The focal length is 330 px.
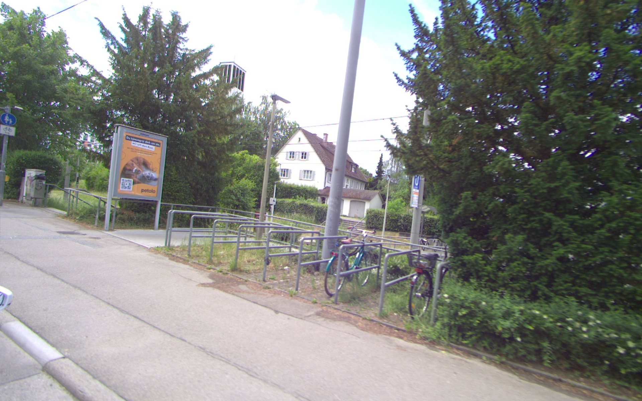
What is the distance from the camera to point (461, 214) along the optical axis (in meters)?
4.62

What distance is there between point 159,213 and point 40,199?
5.98m

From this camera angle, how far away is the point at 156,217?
10.5m

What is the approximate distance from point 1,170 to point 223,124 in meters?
10.3

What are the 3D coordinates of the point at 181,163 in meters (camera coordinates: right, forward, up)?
(-4.90, 11.46, 1.54)

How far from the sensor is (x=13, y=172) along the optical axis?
13.7 meters

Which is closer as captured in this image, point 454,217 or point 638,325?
point 638,325

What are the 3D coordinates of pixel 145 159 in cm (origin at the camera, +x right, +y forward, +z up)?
(-536, 998, 146)

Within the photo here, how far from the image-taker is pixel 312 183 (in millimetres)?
48987

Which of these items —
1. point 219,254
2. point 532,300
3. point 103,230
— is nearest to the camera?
point 532,300

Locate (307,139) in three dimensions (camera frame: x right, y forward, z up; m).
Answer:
(-2.20, 49.34, 10.12)

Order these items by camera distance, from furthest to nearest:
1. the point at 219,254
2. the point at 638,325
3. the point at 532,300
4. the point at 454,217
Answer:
1. the point at 219,254
2. the point at 454,217
3. the point at 532,300
4. the point at 638,325

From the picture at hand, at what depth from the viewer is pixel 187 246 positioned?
27.1 feet

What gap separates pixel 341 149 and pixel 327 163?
4255cm

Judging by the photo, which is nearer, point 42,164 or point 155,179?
point 155,179

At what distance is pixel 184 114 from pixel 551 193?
34.1 ft

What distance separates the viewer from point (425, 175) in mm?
5002

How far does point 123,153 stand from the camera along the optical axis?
949cm

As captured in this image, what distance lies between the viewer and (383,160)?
65.7m

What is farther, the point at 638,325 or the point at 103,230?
the point at 103,230

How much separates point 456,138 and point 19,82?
58.1 ft

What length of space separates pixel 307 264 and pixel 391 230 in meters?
20.0

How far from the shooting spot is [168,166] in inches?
439
